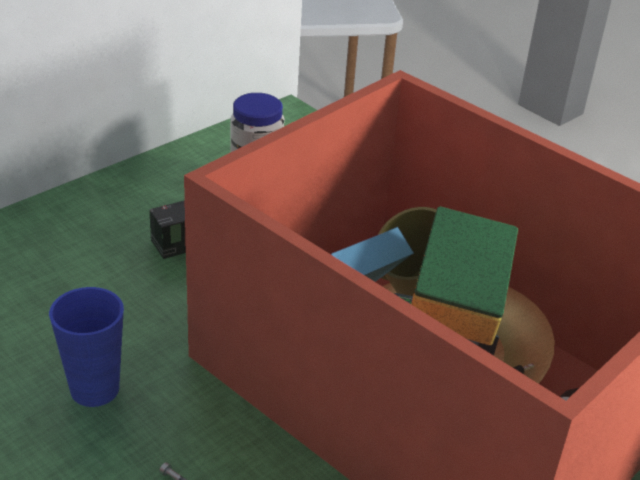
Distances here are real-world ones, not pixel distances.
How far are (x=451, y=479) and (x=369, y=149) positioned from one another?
39.8 centimetres

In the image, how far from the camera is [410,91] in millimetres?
1069

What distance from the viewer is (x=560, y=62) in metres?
2.926

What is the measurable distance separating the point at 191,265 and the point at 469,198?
1.011ft

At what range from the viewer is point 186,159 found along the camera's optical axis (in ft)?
4.340

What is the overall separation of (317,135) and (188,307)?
0.210 m

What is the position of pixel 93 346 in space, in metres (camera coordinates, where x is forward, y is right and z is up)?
(0.917, -0.203, -0.095)

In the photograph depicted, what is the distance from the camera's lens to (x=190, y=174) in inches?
35.62

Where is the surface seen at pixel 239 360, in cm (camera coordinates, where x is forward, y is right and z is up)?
(97.0, -7.6, -11.4)

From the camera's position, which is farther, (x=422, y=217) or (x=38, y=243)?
(x=38, y=243)

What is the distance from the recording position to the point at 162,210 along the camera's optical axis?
115.3cm

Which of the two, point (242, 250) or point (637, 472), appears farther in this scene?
point (637, 472)

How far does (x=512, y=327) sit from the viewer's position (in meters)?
1.015

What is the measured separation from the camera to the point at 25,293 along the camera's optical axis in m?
1.097

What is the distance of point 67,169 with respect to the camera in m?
1.257

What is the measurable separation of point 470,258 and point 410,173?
269 millimetres

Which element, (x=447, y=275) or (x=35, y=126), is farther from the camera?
(x=35, y=126)
